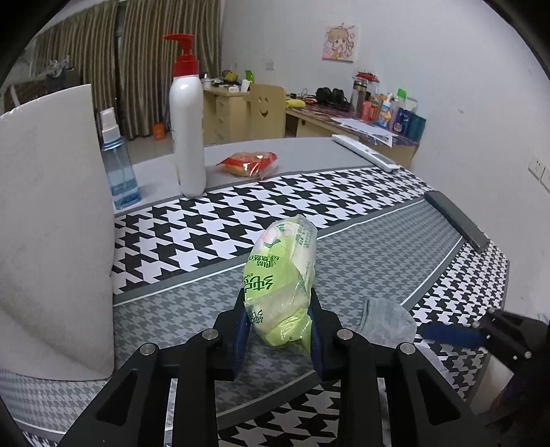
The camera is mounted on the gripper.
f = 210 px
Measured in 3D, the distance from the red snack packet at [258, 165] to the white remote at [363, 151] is 27.4 cm.
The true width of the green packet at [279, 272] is 3.6 cm.
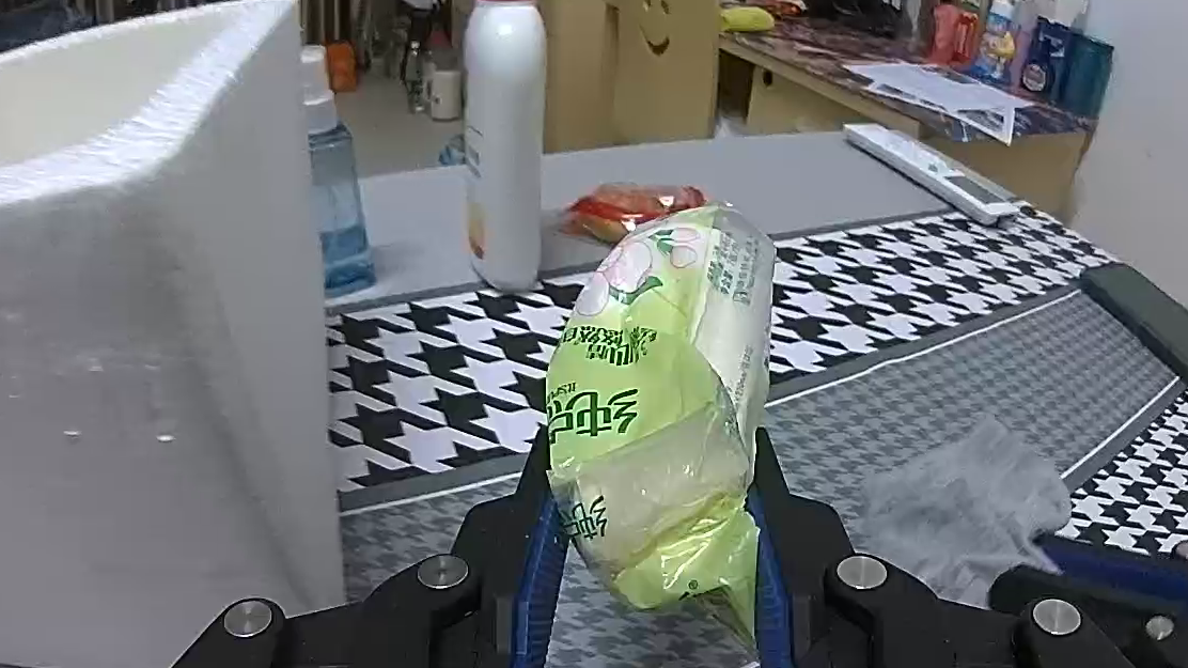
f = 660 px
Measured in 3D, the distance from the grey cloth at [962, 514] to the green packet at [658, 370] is 11.0 cm.
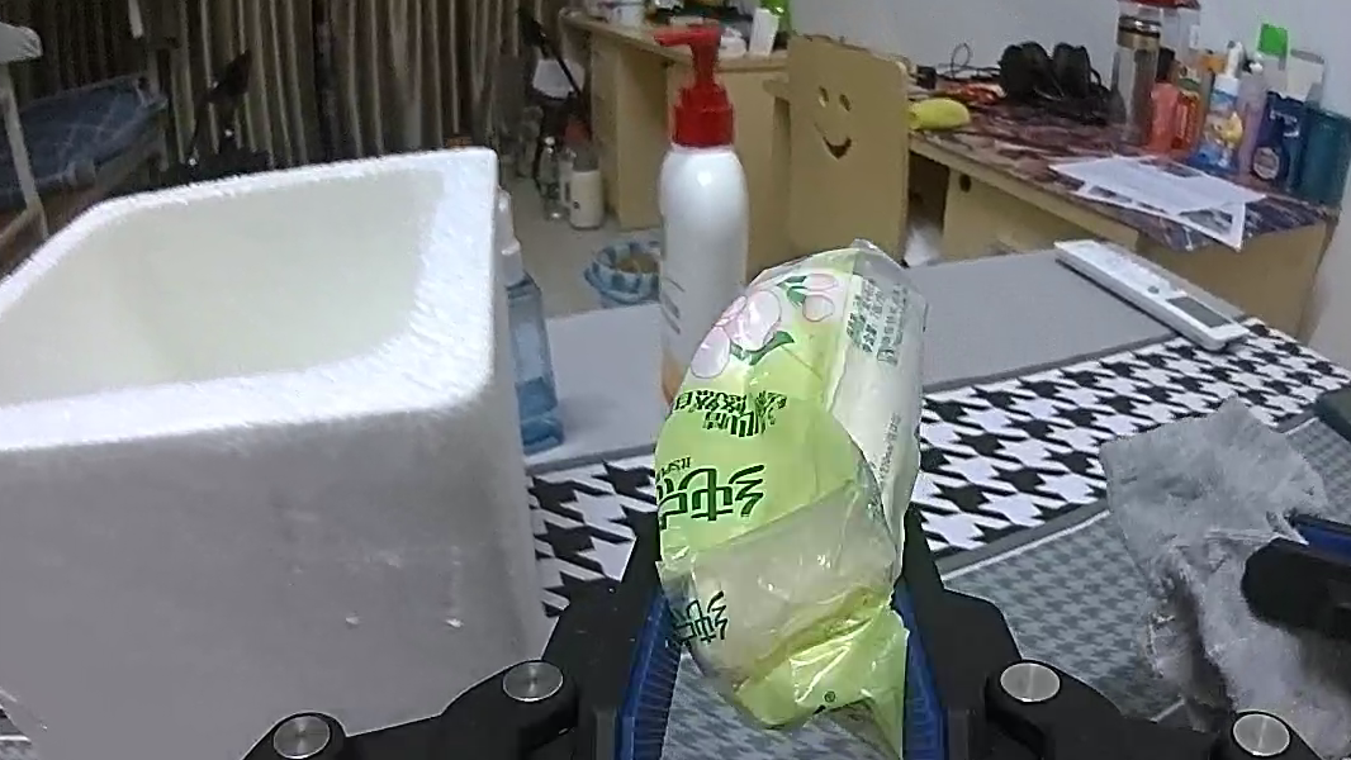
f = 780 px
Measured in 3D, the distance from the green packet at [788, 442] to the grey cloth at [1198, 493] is 12.3 cm.
